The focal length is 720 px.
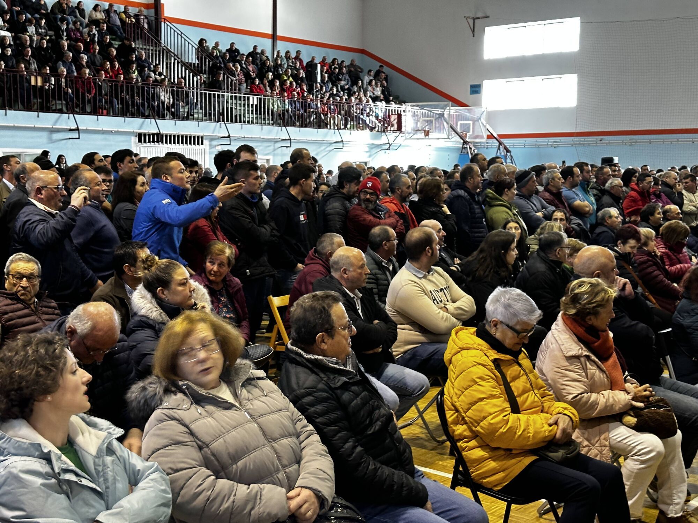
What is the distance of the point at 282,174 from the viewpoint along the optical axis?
7.69m

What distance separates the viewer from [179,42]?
19.4 m

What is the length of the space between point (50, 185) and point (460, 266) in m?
3.05

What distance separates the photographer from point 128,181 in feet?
17.3

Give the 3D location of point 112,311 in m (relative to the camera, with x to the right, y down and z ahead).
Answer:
(-0.95, 0.20, 2.89)

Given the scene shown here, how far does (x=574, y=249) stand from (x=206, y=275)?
8.46ft

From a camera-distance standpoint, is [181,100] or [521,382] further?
[181,100]

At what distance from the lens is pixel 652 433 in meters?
3.49

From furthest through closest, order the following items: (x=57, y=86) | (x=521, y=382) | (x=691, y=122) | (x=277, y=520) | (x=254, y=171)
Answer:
(x=691, y=122)
(x=57, y=86)
(x=254, y=171)
(x=521, y=382)
(x=277, y=520)

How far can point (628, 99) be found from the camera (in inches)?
812

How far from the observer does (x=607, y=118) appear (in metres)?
21.0

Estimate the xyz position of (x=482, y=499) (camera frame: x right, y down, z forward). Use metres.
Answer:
(0.72, 1.28, 3.87)

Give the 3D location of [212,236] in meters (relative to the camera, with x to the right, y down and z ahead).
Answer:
(-0.97, -0.18, 5.08)

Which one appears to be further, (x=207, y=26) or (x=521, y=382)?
(x=207, y=26)

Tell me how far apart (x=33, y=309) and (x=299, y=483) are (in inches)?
77.0

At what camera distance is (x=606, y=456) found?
3434 millimetres

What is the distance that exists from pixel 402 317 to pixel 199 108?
493 inches

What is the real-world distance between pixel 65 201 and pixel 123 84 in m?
9.00

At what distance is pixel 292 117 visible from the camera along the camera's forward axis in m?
17.9

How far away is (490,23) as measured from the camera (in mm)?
23188

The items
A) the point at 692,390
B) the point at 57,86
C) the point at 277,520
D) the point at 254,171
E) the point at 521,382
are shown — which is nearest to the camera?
the point at 277,520

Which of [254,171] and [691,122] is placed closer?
[254,171]

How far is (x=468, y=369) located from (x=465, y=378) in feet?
0.13
